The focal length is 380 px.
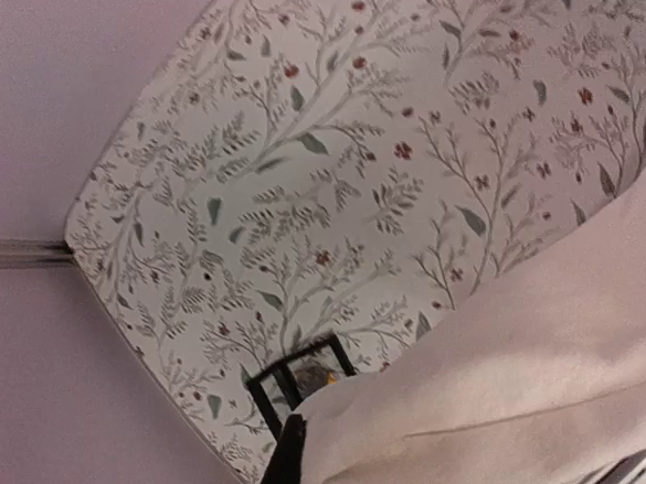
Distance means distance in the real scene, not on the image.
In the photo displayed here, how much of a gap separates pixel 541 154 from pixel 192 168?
1.211 feet

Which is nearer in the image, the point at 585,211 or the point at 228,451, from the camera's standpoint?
the point at 585,211

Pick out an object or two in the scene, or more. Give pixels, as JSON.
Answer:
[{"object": "white cloth", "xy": [511, 386]}]

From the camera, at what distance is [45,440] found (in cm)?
28.3

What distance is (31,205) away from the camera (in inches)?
16.22

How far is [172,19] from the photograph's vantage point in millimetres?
390

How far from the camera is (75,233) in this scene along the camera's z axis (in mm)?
476

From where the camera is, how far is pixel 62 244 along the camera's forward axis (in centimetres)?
49.9

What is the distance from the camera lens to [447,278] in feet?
1.074

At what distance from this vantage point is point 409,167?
339 millimetres

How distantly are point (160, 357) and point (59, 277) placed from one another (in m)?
0.232

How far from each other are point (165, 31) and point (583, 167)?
49.5 cm

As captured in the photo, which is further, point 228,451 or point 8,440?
point 228,451

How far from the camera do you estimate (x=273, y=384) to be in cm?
37.4

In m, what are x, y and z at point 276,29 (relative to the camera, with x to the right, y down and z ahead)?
(-0.052, -0.245, 0.383)

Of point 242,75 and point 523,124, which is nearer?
point 523,124

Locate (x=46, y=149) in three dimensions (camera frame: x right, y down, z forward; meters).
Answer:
(-0.351, -0.118, 0.380)

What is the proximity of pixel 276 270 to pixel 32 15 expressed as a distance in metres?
0.375
